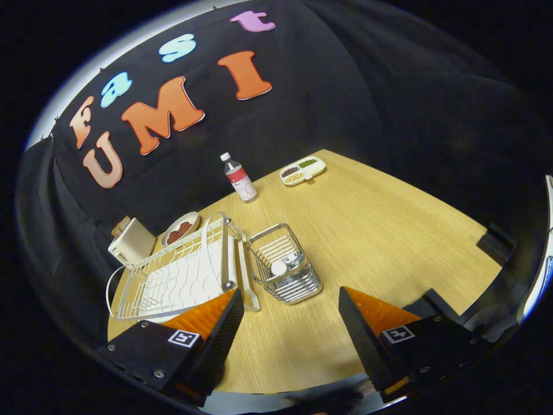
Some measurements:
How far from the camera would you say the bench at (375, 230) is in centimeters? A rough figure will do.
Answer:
about 29 cm
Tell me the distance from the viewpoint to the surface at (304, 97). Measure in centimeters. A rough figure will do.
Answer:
about 63 cm
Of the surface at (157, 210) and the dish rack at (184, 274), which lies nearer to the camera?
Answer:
the dish rack at (184, 274)
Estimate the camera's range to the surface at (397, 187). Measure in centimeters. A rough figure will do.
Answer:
about 37 cm
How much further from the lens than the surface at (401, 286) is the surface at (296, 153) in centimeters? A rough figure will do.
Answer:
about 58 cm
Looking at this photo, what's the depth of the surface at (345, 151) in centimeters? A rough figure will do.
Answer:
about 76 cm
